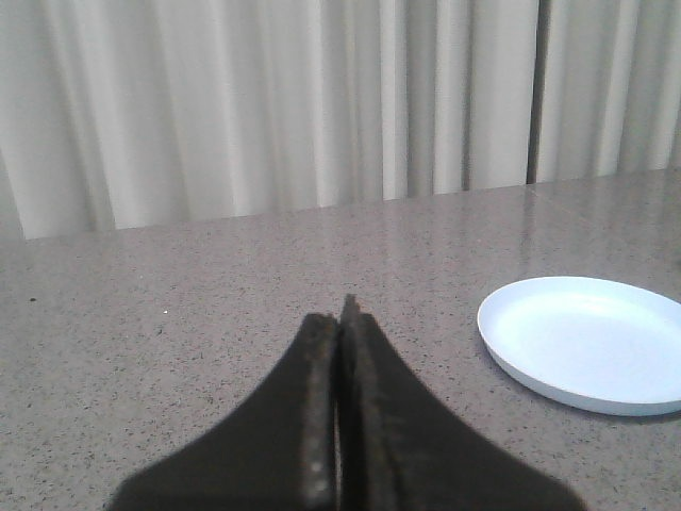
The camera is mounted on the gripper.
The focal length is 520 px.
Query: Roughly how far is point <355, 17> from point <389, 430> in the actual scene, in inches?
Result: Close to 30.1 inches.
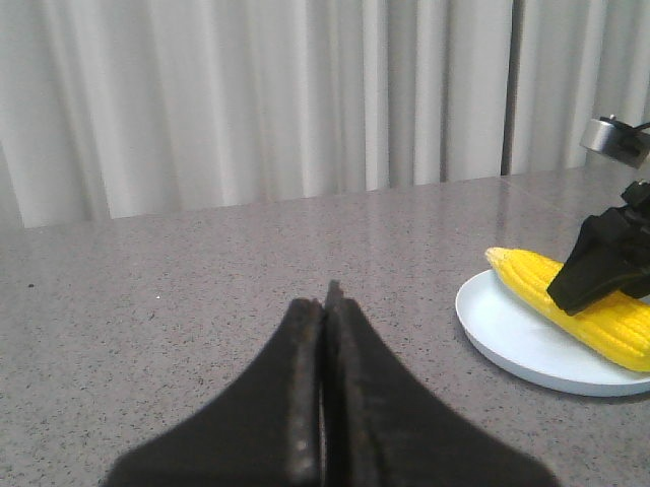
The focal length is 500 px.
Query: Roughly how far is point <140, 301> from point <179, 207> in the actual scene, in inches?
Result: Close to 12.5 inches.
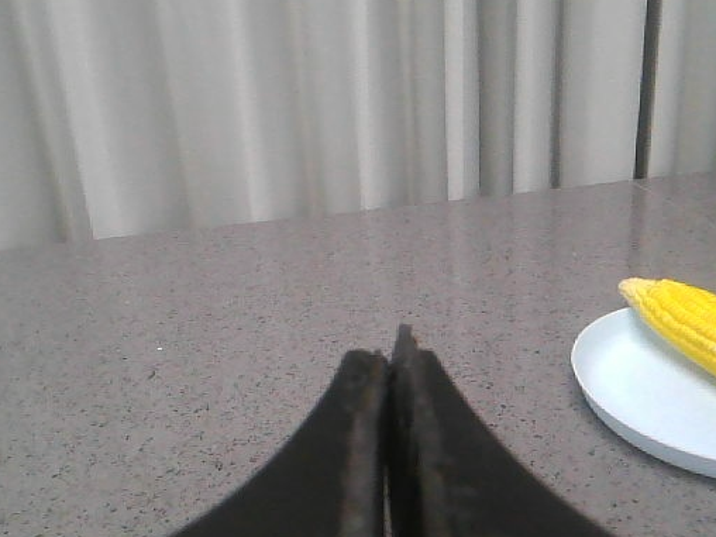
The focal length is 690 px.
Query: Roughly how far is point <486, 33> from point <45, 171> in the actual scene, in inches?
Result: Close to 20.6 inches.
